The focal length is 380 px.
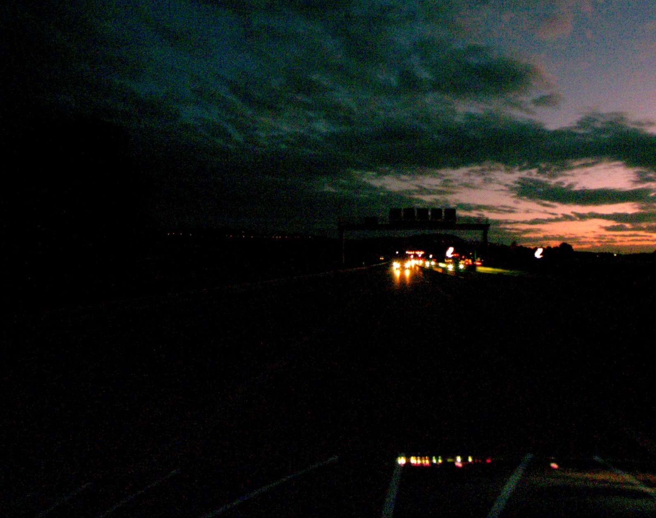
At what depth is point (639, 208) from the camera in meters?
8.00

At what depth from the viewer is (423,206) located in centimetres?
5186

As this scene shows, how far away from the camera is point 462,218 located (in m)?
49.5

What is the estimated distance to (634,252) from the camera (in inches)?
324

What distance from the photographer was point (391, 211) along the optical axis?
52.4 metres

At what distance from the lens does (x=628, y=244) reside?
27.7 ft

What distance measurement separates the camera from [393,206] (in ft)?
166

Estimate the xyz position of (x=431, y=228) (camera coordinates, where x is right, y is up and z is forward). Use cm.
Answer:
(1450, 424, 5114)

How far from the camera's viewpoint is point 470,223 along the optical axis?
162 ft

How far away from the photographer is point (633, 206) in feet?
26.9

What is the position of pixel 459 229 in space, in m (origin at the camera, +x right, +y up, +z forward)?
(18.28, 4.22, 50.37)

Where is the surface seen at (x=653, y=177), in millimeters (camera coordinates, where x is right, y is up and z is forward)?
(7446, 1907, 7453)
